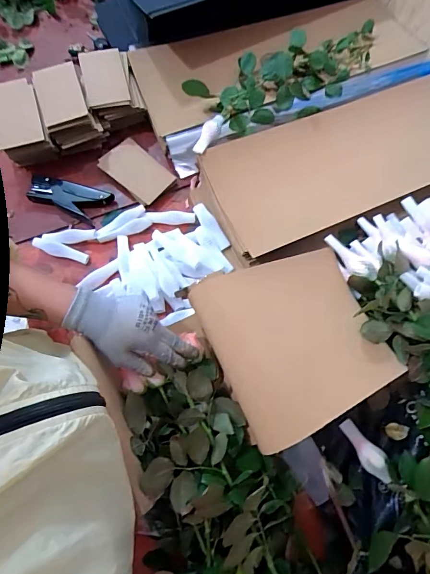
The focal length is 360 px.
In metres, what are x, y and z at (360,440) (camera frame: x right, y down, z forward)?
(0.214, 0.225, 0.530)

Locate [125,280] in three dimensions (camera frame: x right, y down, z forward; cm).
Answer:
(-15.7, -1.0, 62.9)

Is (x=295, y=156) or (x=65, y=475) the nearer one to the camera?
(x=65, y=475)

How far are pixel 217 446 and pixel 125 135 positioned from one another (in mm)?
630

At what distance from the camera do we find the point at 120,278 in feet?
2.104

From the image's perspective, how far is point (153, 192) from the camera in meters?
0.680

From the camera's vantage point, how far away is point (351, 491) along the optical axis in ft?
1.750

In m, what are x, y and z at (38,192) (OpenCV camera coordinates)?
(-0.337, -0.180, 0.688)

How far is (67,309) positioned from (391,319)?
0.439 metres

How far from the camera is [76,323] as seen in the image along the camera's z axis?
0.440 metres

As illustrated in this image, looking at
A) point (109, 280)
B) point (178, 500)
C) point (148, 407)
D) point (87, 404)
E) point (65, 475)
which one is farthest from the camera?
point (109, 280)

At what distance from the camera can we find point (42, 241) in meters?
0.669

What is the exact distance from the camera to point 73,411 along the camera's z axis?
283 mm

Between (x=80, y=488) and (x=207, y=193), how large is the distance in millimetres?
528

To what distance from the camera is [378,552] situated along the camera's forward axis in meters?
0.450

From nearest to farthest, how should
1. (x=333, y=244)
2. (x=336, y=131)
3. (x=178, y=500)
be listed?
(x=178, y=500)
(x=333, y=244)
(x=336, y=131)

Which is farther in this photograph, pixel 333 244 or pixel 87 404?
pixel 333 244

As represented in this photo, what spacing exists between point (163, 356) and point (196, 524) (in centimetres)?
22.2

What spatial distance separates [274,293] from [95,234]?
37.8 centimetres

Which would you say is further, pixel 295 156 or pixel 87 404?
pixel 295 156

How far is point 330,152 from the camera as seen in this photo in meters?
0.718

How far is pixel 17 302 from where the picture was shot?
0.433 m

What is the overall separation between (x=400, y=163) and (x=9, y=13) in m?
0.987
